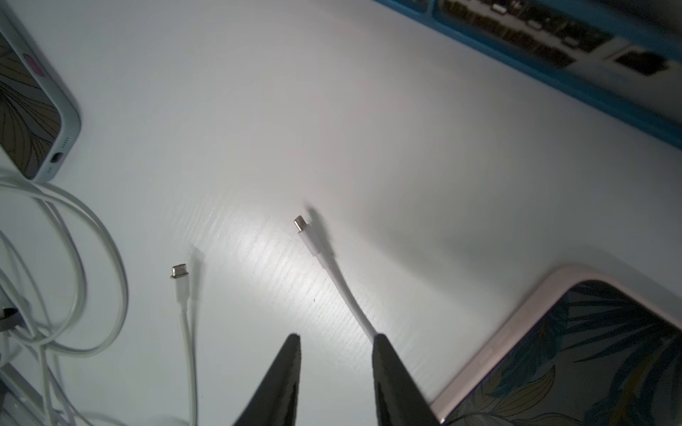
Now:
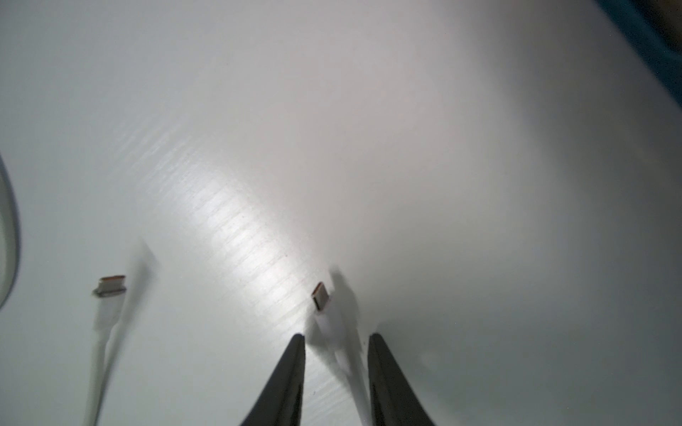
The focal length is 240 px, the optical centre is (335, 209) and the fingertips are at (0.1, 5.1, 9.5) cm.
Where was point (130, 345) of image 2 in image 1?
[201, 314]
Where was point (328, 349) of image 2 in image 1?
[311, 254]
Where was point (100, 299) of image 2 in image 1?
[175, 279]
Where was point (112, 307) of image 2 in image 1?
[183, 285]
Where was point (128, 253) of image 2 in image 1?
[184, 253]
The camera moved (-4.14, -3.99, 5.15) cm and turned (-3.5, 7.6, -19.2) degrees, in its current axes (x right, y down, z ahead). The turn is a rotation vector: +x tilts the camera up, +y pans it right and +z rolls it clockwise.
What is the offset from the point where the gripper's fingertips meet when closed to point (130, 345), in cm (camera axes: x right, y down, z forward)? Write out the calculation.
In image 1: (201, 314)
Lens distortion: small
Without the rotation = (201, 314) rotated by (3.5, -7.6, 19.2) degrees = (131, 248)
Disparity in y = 248 − 345 = -97 px
Pixels from centre = 248 − 209 = 39 px
Depth = (focal length × move down − pixels from centre × move ahead) ÷ disparity = (240 × (-3.99) − 39 × 5.15) ÷ (-97) = (-957.6 − 200.85) ÷ (-97) = -1158.45 ÷ (-97) = 11.9 cm
Right of the camera ≈ -10.2 cm
Down from the camera ≈ 6.3 cm
From the fingertips = (right, down, depth) − fingertips = (-10.2, 6.3, 11.9) − (0.1, 5.1, 9.5) = (-10.3, 1.2, 2.4) cm
Between the fingers? no
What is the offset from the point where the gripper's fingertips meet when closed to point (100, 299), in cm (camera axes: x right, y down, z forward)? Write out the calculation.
In image 1: (175, 279)
Lens distortion: small
Without the rotation = (175, 279) rotated by (3.5, -7.6, 19.2) degrees = (113, 203)
Disparity in y = 203 − 299 = -96 px
Pixels from centre = 203 − 209 = -6 px
Depth = (focal length × move down − pixels from centre × move ahead) ÷ disparity = (240 × (-3.99) − (-6) × 5.15) ÷ (-96) = (-957.6 − (-30.9)) ÷ (-96) = -926.7 ÷ (-96) = 9.7 cm
Right of the camera ≈ -9.5 cm
Down from the camera ≈ 3.4 cm
From the fingertips = (right, down, depth) − fingertips = (-9.5, 3.4, 9.7) − (0.1, 5.1, 9.5) = (-9.6, -1.7, 0.2) cm
Between the fingers? no
